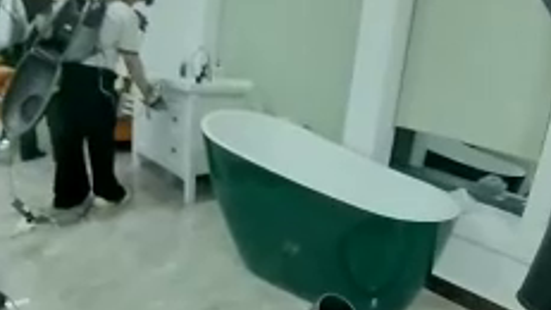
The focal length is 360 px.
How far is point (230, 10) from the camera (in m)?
2.729
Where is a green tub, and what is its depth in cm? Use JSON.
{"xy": [325, 206], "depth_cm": 128.5}
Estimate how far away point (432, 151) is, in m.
2.355
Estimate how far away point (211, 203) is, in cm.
235.8
